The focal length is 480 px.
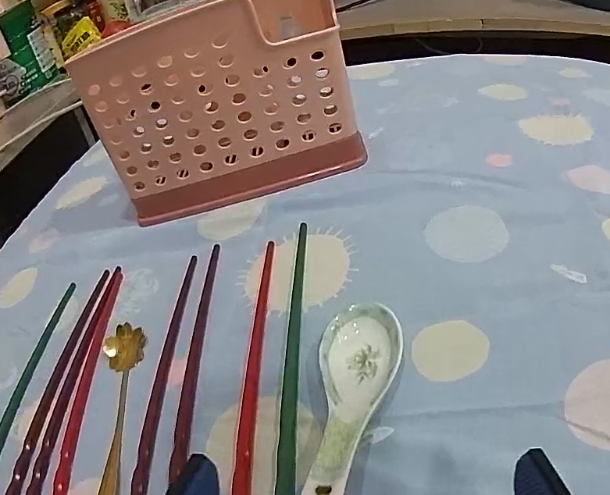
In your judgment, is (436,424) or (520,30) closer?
(436,424)

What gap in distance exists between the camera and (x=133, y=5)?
1.025 m

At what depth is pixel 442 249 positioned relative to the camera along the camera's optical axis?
0.258 m

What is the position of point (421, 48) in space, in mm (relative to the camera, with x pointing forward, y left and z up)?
(618, -150, 282)

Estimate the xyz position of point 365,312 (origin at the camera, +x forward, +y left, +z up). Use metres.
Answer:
(0.234, -0.029, -0.032)

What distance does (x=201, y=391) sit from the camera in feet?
0.743

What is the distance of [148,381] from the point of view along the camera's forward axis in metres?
0.242

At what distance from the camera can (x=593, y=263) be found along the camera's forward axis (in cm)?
22.2

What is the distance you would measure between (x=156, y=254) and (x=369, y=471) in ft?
0.732

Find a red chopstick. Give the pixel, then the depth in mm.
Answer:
(244, 438), 195 mm

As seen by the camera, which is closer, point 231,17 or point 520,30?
point 231,17

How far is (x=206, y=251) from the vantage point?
31.7 centimetres

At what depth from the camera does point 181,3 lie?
32.36 inches

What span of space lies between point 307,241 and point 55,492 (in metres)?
0.202

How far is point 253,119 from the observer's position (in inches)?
12.81

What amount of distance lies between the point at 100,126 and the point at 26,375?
178mm

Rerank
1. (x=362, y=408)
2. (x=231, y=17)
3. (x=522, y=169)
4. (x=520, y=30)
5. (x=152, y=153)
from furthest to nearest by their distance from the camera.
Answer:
(x=520, y=30) > (x=152, y=153) > (x=522, y=169) > (x=231, y=17) > (x=362, y=408)

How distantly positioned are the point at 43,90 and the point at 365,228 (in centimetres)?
70.7

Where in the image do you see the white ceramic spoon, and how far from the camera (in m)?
(358,360), 0.215 m
